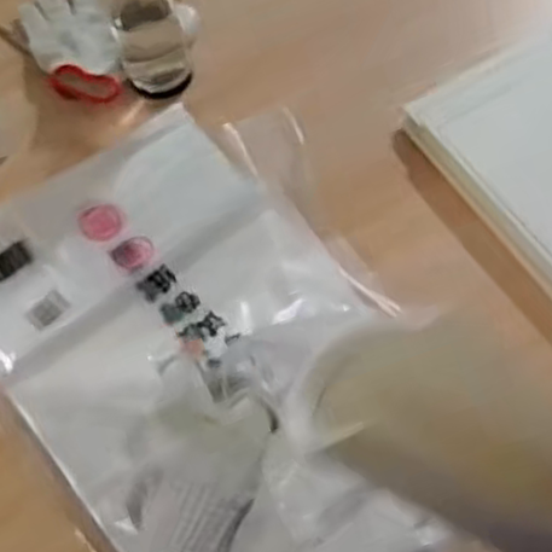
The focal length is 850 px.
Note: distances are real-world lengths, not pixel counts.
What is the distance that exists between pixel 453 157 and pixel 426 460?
15.02 inches

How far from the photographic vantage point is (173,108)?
2.849 feet

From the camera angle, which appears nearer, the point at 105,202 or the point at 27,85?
the point at 105,202

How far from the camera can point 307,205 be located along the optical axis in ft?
2.605

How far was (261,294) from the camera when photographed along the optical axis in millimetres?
743

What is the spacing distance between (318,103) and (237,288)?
0.726 feet

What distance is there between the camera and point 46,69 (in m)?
0.901

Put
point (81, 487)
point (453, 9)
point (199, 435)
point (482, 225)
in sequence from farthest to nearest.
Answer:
point (453, 9) → point (482, 225) → point (81, 487) → point (199, 435)

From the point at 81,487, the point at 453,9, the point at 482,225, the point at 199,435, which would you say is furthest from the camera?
the point at 453,9

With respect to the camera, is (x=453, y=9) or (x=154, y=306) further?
(x=453, y=9)

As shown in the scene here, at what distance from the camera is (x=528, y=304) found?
70.0 cm

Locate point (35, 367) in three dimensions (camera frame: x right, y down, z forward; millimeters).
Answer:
(-200, 78, 729)

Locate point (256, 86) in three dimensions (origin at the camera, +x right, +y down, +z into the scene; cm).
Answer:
(-1.8, -19.1, 87.0)

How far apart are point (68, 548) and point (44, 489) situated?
0.174ft

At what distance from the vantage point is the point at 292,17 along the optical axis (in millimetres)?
914

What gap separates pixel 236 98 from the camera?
863 mm

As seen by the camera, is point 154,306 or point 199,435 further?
point 154,306

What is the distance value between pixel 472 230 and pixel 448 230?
2.2cm

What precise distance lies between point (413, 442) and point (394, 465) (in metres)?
0.017

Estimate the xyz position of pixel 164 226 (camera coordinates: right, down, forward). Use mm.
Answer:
(-100, -45, 789)

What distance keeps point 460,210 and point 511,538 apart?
36.0 cm

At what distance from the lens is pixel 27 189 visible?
0.843m

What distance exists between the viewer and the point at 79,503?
680 mm
